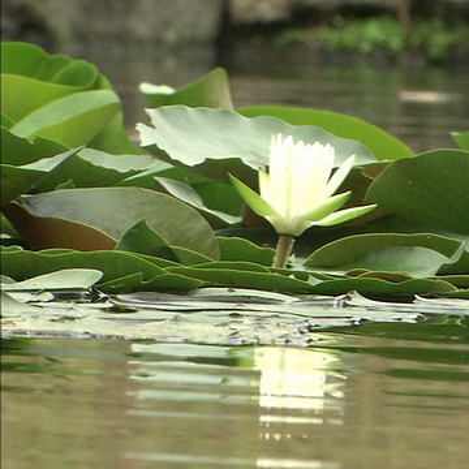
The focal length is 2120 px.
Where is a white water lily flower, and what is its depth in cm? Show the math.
Pixel: (301, 188)
Edges: (229, 176), (375, 206)
Size in pixels = √((375 − 229)² + (206 − 176)²) = 149 px
Real size ≈ 11.2 cm
Depth = focal length × real size / size in pixels = 2120 × 11.2 / 149 = 159.4 cm
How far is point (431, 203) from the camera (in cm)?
174.0
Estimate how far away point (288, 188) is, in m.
1.592
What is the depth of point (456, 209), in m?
1.746
